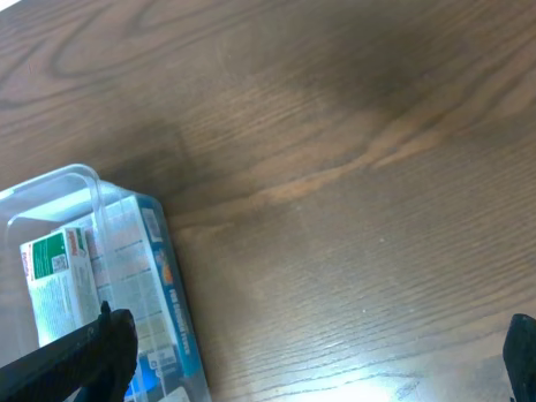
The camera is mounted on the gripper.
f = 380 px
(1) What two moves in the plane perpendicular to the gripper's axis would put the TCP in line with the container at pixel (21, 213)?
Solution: Shift 25.9 centimeters to the left and 6.8 centimeters down.
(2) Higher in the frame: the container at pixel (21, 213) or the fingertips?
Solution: In the frame, the container at pixel (21, 213) appears higher than the fingertips.
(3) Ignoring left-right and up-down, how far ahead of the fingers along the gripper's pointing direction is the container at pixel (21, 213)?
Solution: 21.5 centimeters.
